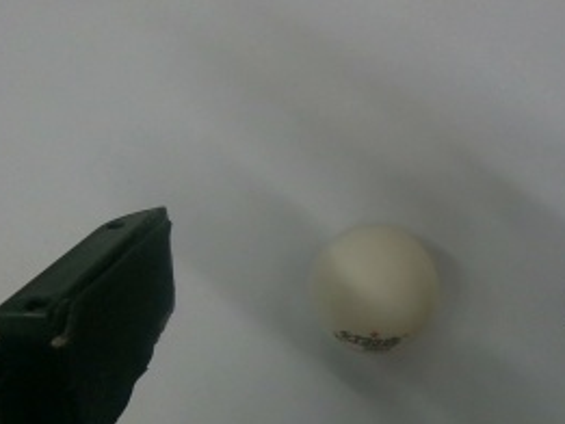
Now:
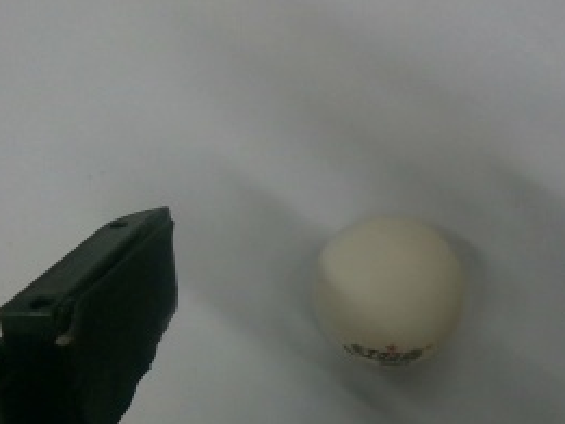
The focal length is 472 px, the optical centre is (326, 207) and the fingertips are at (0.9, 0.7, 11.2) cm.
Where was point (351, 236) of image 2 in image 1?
[345, 240]
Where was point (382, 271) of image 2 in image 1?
[369, 269]
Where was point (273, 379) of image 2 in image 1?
[271, 365]
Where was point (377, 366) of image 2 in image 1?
[362, 351]
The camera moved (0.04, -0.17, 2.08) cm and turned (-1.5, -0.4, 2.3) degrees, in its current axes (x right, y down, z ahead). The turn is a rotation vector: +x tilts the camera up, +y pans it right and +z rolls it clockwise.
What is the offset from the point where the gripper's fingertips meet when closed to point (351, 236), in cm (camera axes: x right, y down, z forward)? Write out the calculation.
In image 1: (345, 240)
Lens distortion: small
Corrected for the turn = (345, 240) rotated by (1.5, 0.4, -2.3) degrees = (349, 227)
Disparity in y = 227 - 236 = -9 px, too small to triangulate
Depth by eye ≈ 12.0 cm
Right of the camera = (x - centre x) · depth / focal length = (351 - 326) · 12.0 / 472 = 0.6 cm
Down from the camera = (y - centre y) · depth / focal length = (236 - 207) · 12.0 / 472 = 0.7 cm
From the fingertips = (right, down, depth) - fingertips = (0.6, 0.7, 12.0) - (0.9, 0.7, 11.2) = (-0.3, 0.0, 0.8) cm
Between the fingers? maybe
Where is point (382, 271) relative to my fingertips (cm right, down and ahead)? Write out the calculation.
In image 1: (369, 269)
Lens distortion: small
Corrected for the turn = (369, 269) rotated by (1.5, 0.4, -2.3) degrees = (374, 255)
Disparity in y = 255 - 271 = -16 px
Pixels from centre = 255 - 207 = 48 px
Depth = (focal length · move down - pixels from centre · move ahead) / disparity = (472 · (-0.17) - 48 · 2.08) / (-16) = (-80.24 - 99.84) / (-16) = -180.08 / (-16) = 11.3 cm
Right of the camera = (x - centre x) · depth / focal length = (382 - 326) · 11.3 / 472 = 1.3 cm
Down from the camera = (y - centre y) · depth / focal length = (271 - 207) · 11.3 / 472 = 1.5 cm
From the fingertips = (right, down, depth) - fingertips = (1.3, 1.5, 11.3) - (0.9, 0.7, 11.2) = (0.4, 0.8, 0.1) cm
Between the fingers? yes
